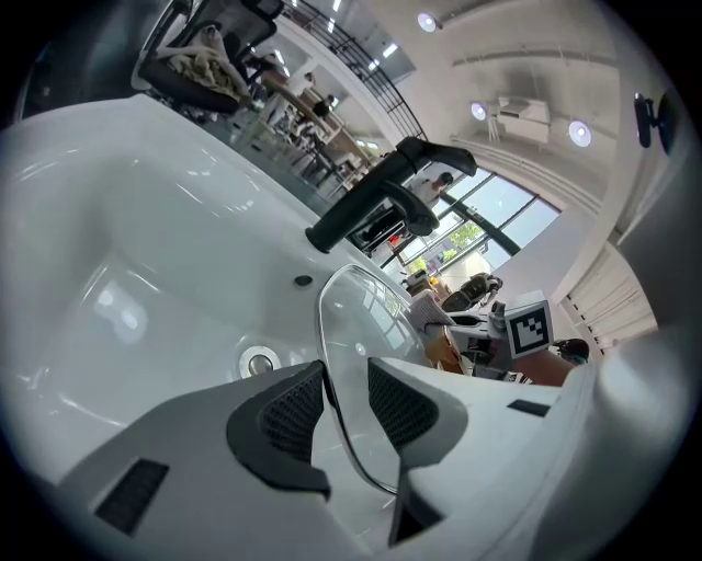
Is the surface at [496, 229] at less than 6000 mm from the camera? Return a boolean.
true
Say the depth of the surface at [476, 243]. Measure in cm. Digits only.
337.2
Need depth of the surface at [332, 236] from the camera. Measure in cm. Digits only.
20.5
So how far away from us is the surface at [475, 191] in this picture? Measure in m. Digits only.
3.805
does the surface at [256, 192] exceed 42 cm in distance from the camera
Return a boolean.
false
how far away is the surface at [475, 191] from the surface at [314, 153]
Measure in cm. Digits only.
451.5
